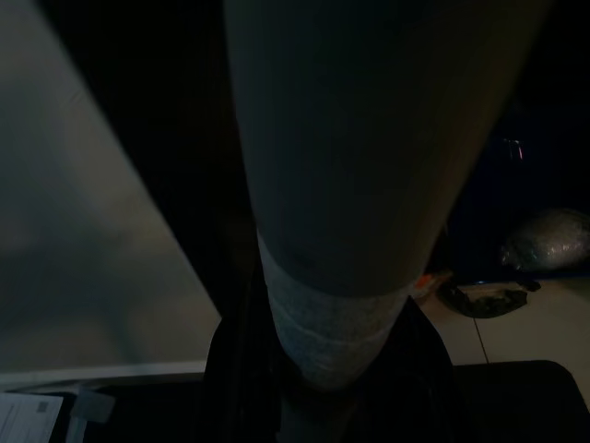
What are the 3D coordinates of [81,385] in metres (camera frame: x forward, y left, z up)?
(0.511, 0.299, -0.225)

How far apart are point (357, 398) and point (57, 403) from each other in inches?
23.28

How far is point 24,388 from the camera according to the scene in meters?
0.500

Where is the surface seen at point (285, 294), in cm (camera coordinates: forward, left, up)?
(5.9, 0.2, -1.2)

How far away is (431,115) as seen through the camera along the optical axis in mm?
43

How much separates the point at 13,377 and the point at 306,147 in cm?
60.4

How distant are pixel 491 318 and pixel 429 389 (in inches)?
28.38

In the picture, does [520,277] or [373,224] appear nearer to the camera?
[373,224]

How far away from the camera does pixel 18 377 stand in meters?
0.478

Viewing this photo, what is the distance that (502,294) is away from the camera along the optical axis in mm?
702

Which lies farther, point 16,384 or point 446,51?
point 16,384

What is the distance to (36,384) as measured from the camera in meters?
0.493

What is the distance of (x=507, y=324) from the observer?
683 millimetres

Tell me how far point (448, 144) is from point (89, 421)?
24.12 inches

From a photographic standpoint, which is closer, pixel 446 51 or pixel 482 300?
pixel 446 51

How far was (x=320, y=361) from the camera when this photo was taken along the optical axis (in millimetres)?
64

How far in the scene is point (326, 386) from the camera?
0.230 ft
